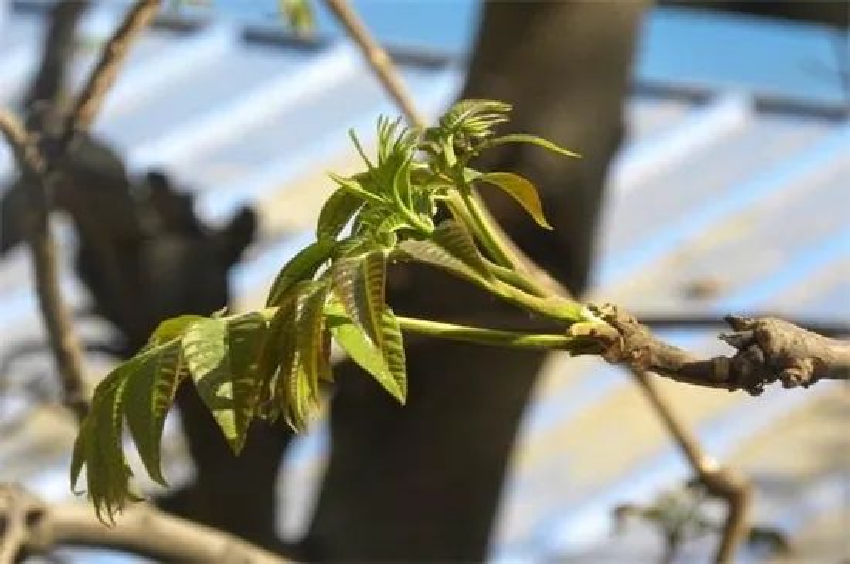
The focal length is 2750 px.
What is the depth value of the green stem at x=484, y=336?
68 centimeters
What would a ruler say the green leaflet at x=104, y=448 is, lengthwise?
4 centimeters
